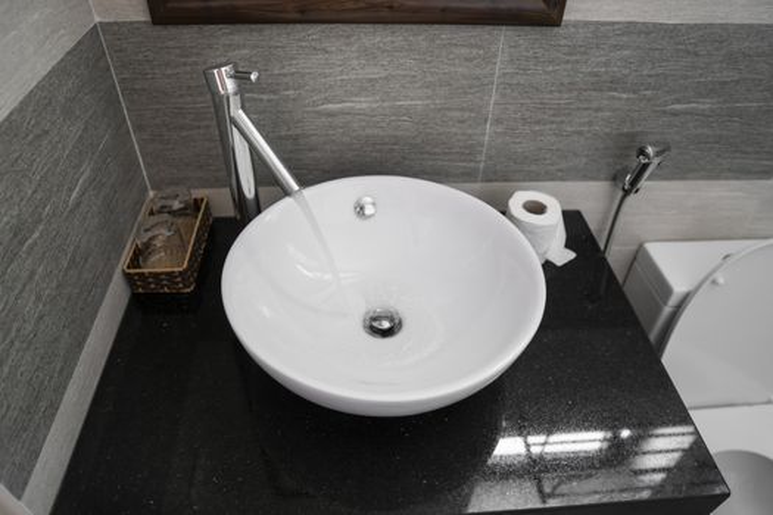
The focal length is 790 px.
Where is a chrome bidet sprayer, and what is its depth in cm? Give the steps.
Position in the image: (635, 180)
Edge pixels: (604, 255), (657, 143)
Apparent span = sqrt((657 - 604)^2 + (255 - 143)^2) = 124 px
Actual span: about 19.1 cm
Depth = focal length * actual span / apparent span = 790 * 19.1 / 124 = 121.7 cm
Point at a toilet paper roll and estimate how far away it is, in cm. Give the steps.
Position in the image: (541, 225)
Edge pixels: (519, 192), (566, 262)
Apparent span = sqrt((566 - 519)^2 + (262 - 192)^2) = 84 px
Actual span: about 13.0 cm
Depth = focal length * actual span / apparent span = 790 * 13.0 / 84 = 122.3 cm
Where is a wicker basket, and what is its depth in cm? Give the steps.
Position in the image: (173, 274)
Edge pixels: (134, 292), (211, 224)
Apparent span = sqrt((211 - 134)^2 + (292 - 224)^2) = 103 px
Actual span: about 14.6 cm
Depth = focal length * actual span / apparent span = 790 * 14.6 / 103 = 112.0 cm
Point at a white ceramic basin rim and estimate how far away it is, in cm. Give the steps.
Position in the image: (382, 268)
Edge pixels: (223, 289), (544, 297)
Apparent span = sqrt((544 - 223)^2 + (297 - 289)^2) = 321 px
Actual span: about 45.0 cm
Depth = focal length * actual span / apparent span = 790 * 45.0 / 321 = 110.7 cm
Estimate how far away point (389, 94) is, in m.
1.191
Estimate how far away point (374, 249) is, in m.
1.194
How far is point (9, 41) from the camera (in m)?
0.888
